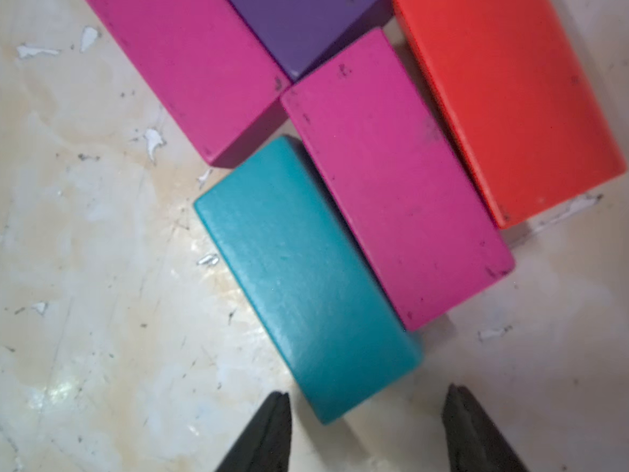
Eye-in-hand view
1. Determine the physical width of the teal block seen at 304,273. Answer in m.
I'd say 0.029m.
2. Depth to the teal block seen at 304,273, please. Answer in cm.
8.6cm or so.
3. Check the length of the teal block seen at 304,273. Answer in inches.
It measures roughly 2.3in.
